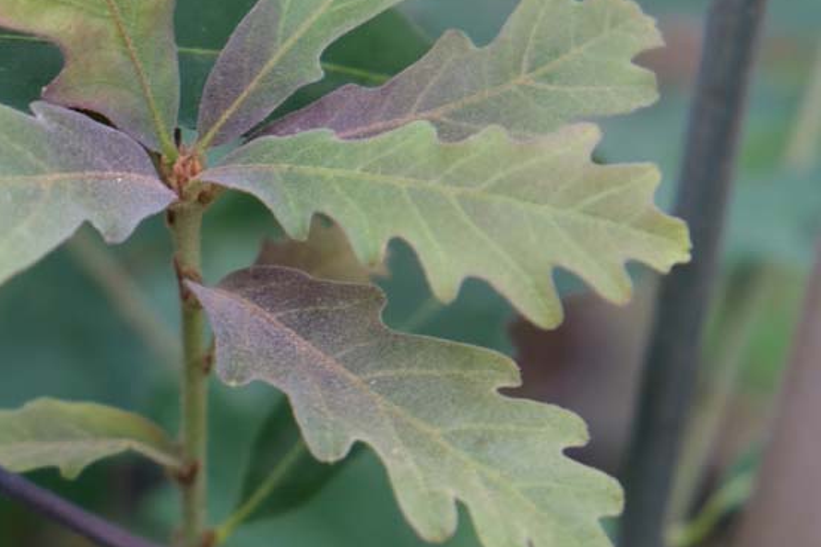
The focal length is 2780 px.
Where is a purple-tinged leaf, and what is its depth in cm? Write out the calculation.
Pixel: (472, 205)
Edge pixels: (214, 165), (686, 241)
Size in the image = √((686 − 214)² + (241 − 165)²) = 478 px
True size ≈ 7.6 cm
Depth = focal length × true size ÷ size in the image = 2780 × 7.6 ÷ 478 = 44.2 cm
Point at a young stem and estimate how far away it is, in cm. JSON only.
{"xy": [192, 379], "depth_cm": 47.2}
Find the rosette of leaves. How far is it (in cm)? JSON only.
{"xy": [250, 133], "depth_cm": 48.2}
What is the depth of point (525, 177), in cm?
44.1
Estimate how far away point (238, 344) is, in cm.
44.7
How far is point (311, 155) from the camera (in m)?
0.451
